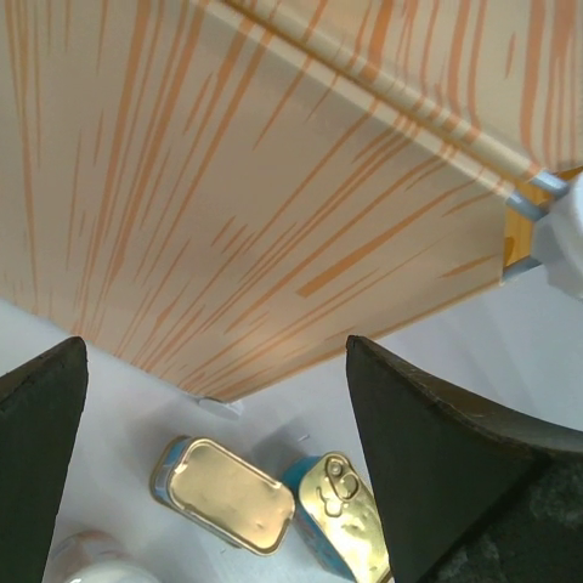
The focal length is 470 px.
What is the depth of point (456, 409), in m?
0.09
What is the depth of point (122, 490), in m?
0.35
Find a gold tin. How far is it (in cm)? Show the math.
Position in the image: (201, 480)
Opposite edges: (204, 528), (243, 462)
Apparent span = sqrt((243 - 204)^2 + (528 - 462)^2) = 77 px
Actual span ≈ 5.1 cm
Depth = focal length * actual span / apparent span = 470 * 5.1 / 77 = 31.1 cm
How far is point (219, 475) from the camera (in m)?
0.33
